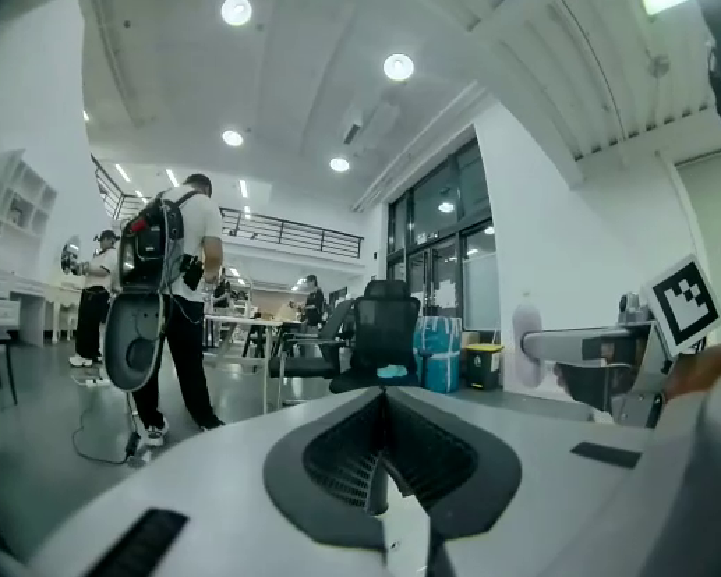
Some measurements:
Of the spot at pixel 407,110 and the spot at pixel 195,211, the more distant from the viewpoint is the spot at pixel 407,110.
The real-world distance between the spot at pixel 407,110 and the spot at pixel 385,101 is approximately 0.51 m.
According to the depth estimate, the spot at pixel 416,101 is 3.24 m from the camera.
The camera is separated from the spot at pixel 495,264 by 2.88 m.
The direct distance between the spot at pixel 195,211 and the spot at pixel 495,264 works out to 3.55 m.
